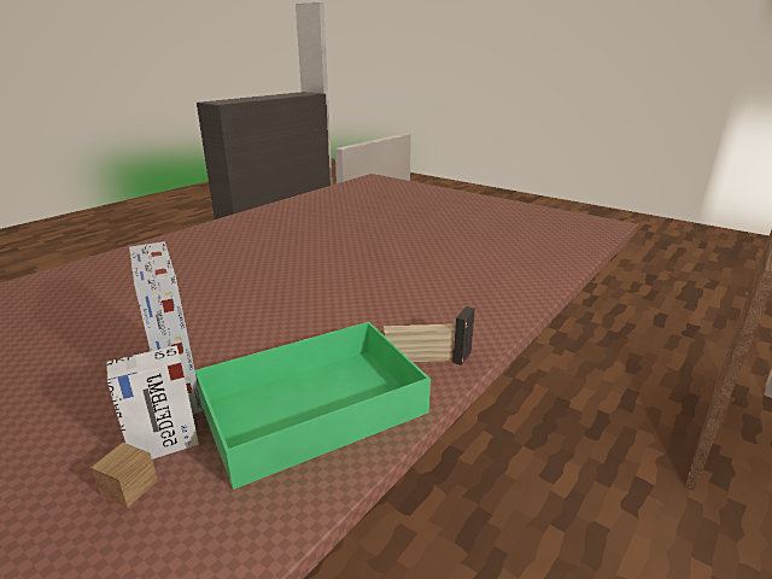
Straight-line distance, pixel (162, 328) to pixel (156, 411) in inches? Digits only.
4.0

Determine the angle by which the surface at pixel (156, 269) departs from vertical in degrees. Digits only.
90

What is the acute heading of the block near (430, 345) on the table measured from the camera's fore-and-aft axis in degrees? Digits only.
86

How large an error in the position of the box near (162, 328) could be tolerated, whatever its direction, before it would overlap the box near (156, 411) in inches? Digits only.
0.9

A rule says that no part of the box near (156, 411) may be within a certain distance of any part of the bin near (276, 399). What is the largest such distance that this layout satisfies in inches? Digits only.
0.7

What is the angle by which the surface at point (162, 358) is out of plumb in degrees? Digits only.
90

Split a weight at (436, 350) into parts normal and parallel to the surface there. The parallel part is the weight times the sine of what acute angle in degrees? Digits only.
90

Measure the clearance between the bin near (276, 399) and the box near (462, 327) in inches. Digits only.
4.0

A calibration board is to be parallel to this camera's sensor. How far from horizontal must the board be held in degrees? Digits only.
64

